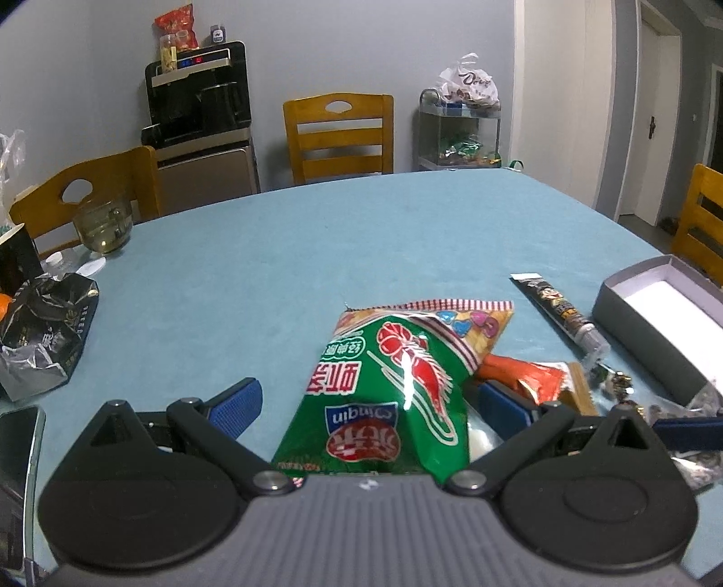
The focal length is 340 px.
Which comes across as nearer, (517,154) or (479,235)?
(479,235)

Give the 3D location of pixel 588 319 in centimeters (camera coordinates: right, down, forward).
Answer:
(20.8, 1.9, 26.4)

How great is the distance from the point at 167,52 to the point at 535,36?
1847 mm

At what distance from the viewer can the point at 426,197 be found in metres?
0.51

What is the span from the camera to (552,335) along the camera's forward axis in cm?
25.0

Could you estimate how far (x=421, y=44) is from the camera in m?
1.16

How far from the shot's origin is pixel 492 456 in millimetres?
70

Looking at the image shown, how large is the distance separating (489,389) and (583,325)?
0.17 m

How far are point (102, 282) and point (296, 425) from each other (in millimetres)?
382

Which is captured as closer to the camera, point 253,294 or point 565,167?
point 253,294

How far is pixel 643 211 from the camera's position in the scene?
245.7 cm

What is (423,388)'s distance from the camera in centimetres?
14.5

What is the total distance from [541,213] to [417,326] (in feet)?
1.35

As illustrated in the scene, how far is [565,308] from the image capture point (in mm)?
259

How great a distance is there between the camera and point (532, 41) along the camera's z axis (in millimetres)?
1297

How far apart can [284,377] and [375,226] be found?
0.25 metres

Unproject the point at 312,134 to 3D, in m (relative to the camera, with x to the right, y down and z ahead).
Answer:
(-0.200, -0.625, 1.156)

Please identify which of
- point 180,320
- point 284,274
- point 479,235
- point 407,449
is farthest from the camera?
point 479,235

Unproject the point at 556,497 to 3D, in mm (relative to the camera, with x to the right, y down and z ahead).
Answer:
(36, 37, 47)

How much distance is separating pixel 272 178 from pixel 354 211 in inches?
41.41

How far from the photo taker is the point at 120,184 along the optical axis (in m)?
0.48

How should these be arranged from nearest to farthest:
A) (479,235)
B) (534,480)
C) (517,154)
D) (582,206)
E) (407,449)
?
(534,480), (407,449), (479,235), (582,206), (517,154)

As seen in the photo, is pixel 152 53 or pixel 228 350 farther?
pixel 152 53
